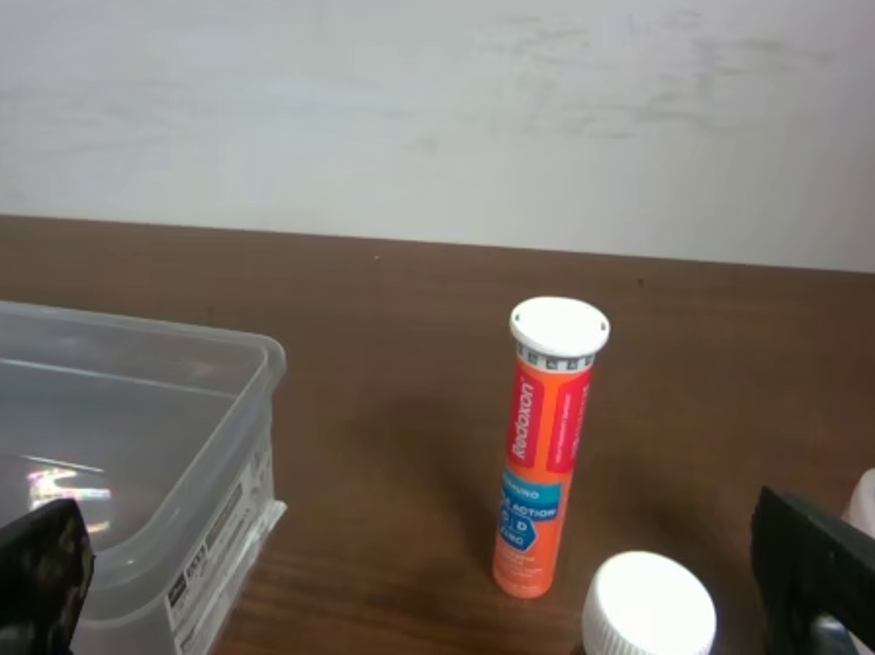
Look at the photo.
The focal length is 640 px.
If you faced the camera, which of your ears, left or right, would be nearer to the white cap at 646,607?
Left.
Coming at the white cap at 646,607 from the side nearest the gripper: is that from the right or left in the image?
Left.
